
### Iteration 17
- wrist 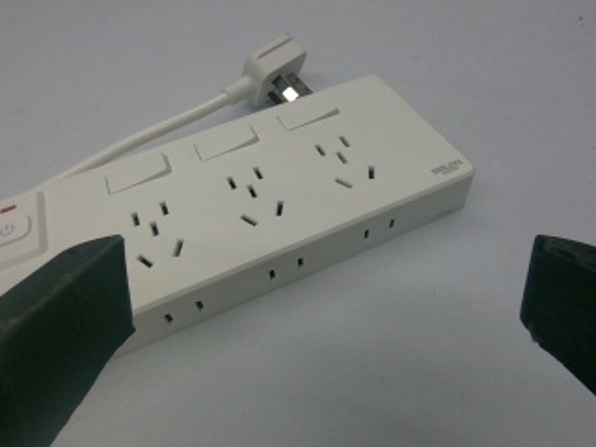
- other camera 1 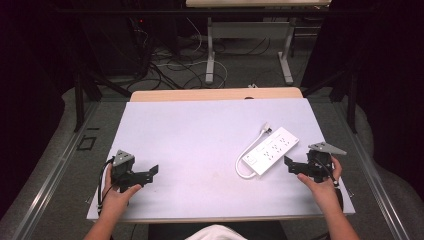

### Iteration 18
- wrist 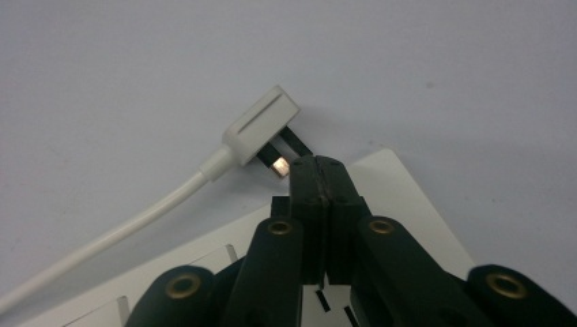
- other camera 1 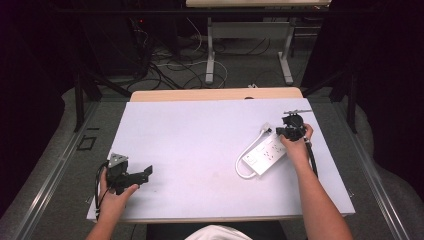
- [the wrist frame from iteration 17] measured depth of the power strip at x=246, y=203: 17.2 centimeters

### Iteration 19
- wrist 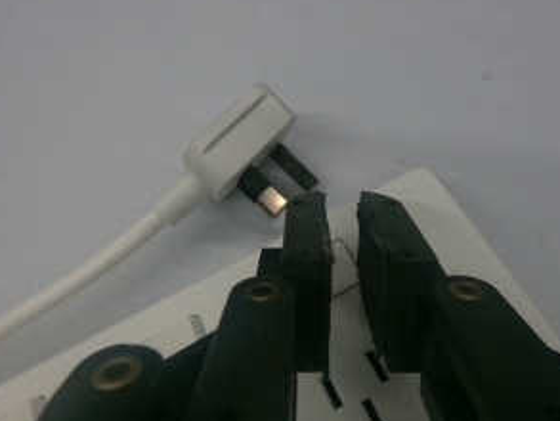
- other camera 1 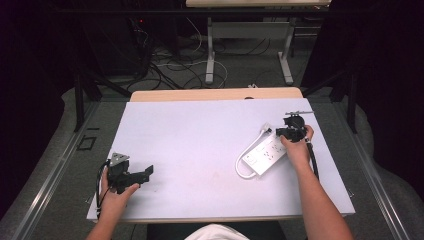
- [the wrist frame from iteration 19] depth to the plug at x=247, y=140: 12.6 centimeters
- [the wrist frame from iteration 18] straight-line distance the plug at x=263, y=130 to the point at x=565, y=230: 13.7 centimeters
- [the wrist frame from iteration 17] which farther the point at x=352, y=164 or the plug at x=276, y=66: the plug at x=276, y=66
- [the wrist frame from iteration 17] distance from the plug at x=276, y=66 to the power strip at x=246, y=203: 9.6 centimeters
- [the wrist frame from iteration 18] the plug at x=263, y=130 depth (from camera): 13.0 centimeters
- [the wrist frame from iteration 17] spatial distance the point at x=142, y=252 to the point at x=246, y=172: 5.7 centimeters
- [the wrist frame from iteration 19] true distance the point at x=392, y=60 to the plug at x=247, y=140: 8.2 centimeters
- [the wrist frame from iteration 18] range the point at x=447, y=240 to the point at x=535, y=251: 5.1 centimeters
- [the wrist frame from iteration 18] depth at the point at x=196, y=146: 16.8 centimeters
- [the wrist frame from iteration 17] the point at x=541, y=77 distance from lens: 25.2 centimeters
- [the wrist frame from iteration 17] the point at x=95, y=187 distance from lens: 18.3 centimeters
